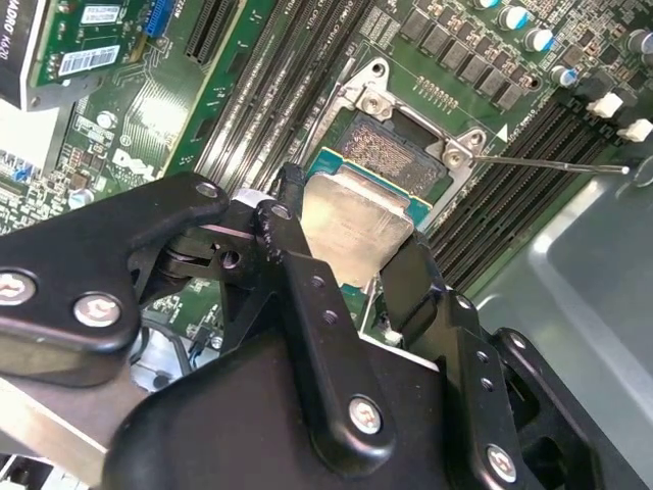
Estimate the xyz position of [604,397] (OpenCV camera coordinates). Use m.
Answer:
(0.104, 0.057, 0.148)

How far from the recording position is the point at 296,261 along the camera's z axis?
0.089 meters

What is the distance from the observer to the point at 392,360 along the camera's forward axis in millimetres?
87

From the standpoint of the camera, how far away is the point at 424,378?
8.7 centimetres

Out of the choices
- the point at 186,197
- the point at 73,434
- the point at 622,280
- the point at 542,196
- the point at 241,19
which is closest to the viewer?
the point at 73,434

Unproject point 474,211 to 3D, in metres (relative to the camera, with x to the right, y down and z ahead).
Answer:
(0.077, -0.016, 0.206)

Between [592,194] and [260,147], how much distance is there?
16.4 centimetres

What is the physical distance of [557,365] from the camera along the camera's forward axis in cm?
17.0

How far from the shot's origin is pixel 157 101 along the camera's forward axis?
0.179 m

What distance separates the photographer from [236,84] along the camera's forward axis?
172 mm

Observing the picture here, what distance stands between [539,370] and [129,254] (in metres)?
0.102

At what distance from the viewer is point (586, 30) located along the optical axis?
0.165 metres

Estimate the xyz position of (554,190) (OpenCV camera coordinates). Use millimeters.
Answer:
(113, -26, 198)

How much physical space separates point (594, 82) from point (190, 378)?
0.180 metres

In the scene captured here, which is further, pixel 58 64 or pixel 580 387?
pixel 580 387

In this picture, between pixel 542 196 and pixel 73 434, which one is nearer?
pixel 73 434

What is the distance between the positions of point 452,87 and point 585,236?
96 mm

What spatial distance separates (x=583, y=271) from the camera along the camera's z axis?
18.4 cm

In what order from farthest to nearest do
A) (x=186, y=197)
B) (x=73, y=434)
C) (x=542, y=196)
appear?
(x=542, y=196), (x=186, y=197), (x=73, y=434)

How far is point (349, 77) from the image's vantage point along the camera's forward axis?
6.84 inches

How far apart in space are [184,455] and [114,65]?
146 millimetres

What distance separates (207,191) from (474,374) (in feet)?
0.252

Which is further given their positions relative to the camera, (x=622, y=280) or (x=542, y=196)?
(x=542, y=196)
